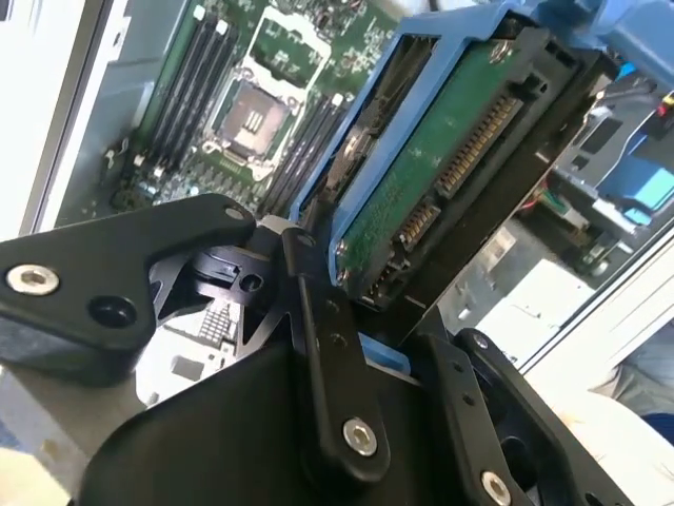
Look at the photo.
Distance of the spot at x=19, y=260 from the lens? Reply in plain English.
The distance from the camera to the spot at x=19, y=260 is 66 millimetres.

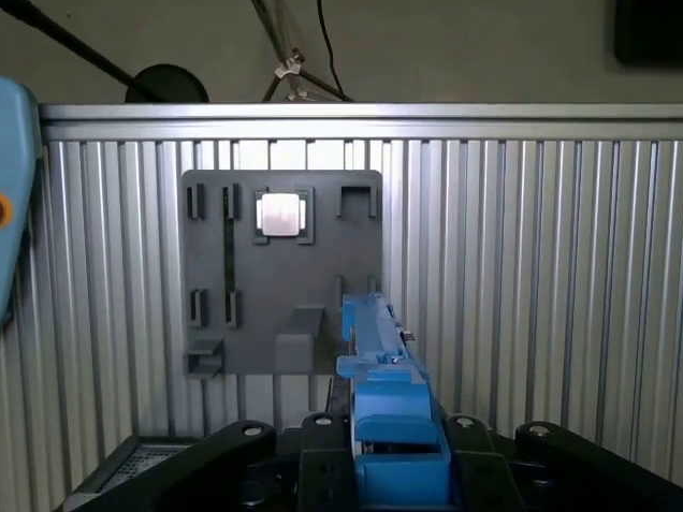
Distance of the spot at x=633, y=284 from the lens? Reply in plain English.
The distance from the camera to the spot at x=633, y=284 is 449 millimetres.

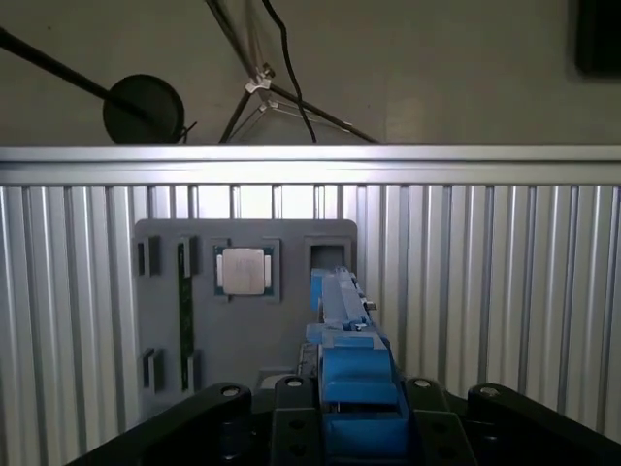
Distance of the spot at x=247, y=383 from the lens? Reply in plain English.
The distance from the camera to the spot at x=247, y=383 is 360 millimetres.

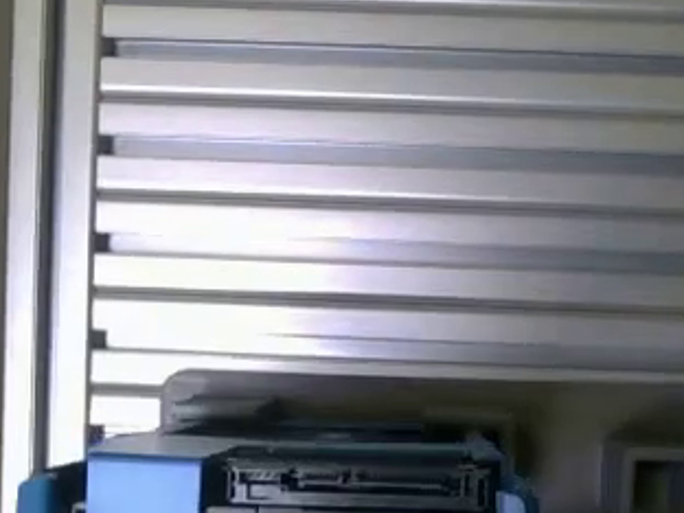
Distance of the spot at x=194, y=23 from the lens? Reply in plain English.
The distance from the camera to the spot at x=194, y=23 is 370 millimetres.

